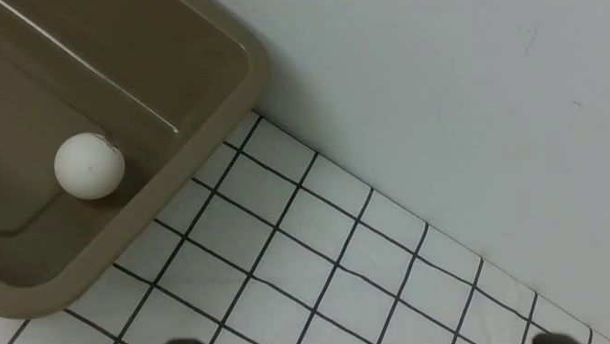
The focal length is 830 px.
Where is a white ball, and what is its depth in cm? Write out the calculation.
Position in the image: (91, 163)
Edge pixels: (54, 166), (124, 166)
Apparent span = 124 - 54 = 70 px
Actual span: about 3.9 cm
Depth = focal length * actual span / apparent span = 830 * 3.9 / 70 = 46.2 cm
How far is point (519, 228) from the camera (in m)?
0.566
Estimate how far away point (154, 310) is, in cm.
49.3
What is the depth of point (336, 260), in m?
0.557
